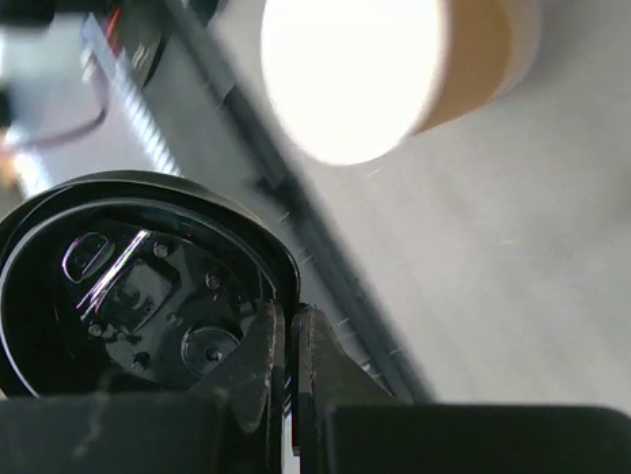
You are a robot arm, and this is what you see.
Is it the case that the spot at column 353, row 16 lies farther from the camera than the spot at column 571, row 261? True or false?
false

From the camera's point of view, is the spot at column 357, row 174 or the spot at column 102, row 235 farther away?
the spot at column 357, row 174

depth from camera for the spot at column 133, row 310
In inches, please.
6.0 inches

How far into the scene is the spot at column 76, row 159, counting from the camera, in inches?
28.0 inches

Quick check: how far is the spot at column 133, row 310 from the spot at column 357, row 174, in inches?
8.5 inches

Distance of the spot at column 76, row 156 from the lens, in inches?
27.8 inches

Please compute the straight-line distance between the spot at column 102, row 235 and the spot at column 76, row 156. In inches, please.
24.7 inches

